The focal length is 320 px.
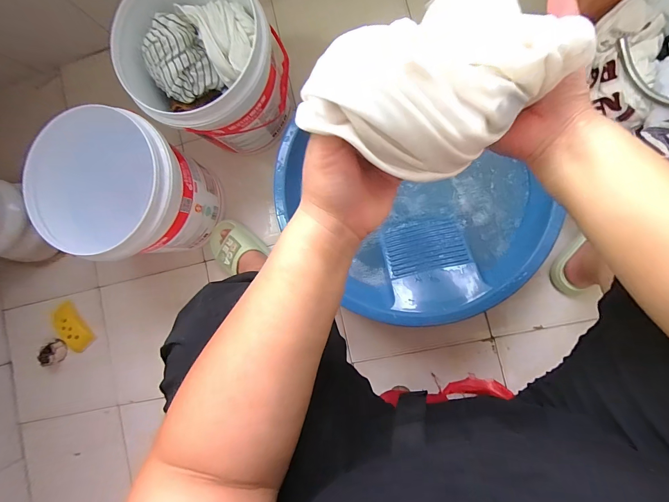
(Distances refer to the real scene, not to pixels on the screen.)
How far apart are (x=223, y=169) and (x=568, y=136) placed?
2.296ft

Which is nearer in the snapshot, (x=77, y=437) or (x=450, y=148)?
(x=450, y=148)

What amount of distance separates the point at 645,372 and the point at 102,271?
1052mm

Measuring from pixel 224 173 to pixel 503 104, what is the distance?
0.687 metres

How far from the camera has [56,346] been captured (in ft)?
2.729

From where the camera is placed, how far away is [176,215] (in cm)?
61.1

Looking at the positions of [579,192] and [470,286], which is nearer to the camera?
[579,192]

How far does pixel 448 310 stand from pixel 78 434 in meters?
1.040

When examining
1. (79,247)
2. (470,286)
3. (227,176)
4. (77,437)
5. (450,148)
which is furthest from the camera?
(77,437)

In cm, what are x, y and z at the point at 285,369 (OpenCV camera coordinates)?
(-3.4, 8.1, 22.1)

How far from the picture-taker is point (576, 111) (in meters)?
0.246

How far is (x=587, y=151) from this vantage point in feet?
0.788

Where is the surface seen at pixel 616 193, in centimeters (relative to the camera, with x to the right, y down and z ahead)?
(20.1, -4.1, 23.0)

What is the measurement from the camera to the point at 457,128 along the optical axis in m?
0.199

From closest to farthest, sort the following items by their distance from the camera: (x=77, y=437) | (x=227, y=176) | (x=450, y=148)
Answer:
(x=450, y=148) < (x=227, y=176) < (x=77, y=437)

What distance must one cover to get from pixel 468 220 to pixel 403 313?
0.212m

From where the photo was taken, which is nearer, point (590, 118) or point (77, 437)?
point (590, 118)

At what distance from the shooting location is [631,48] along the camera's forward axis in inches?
22.86

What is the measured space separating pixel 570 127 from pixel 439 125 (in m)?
0.130

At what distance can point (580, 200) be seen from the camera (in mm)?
249

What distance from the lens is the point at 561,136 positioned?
0.824ft

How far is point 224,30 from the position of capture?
0.568 metres

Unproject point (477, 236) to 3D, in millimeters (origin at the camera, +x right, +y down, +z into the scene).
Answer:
(262, -27, 592)
